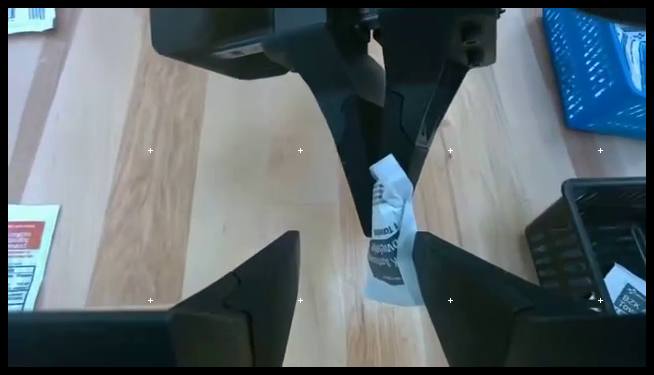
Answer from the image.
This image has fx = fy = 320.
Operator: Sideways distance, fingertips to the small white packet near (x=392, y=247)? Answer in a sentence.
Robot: Laterally, the small white packet near (x=392, y=247) lies away from the gripper tips by 1.2 centimetres right.
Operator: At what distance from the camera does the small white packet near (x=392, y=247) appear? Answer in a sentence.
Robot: The small white packet near (x=392, y=247) is at a depth of 11.2 centimetres.
